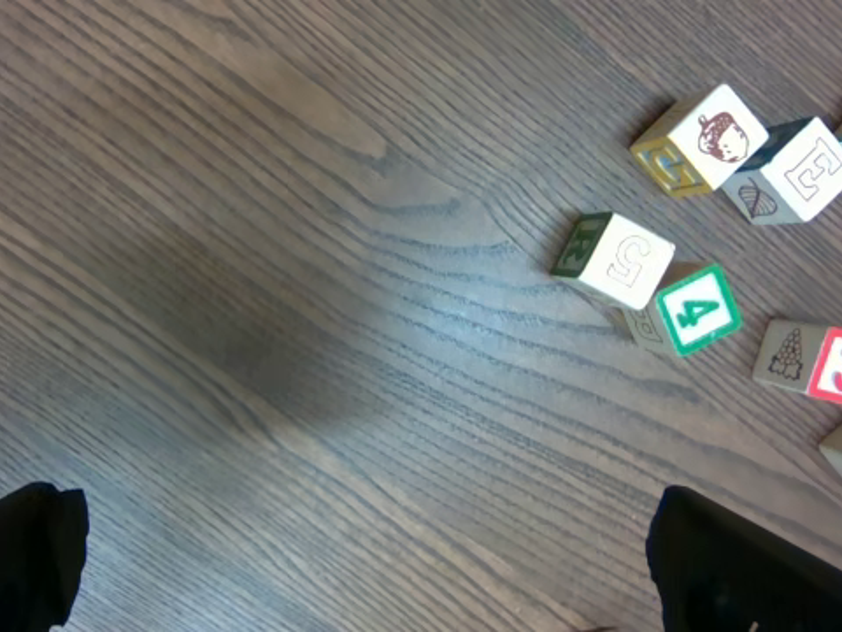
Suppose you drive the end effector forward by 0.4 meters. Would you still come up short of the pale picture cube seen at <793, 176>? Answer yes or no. No
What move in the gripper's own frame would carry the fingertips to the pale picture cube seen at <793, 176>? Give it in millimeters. Go 180 millimeters right, 24 millimeters up and 157 millimeters forward.
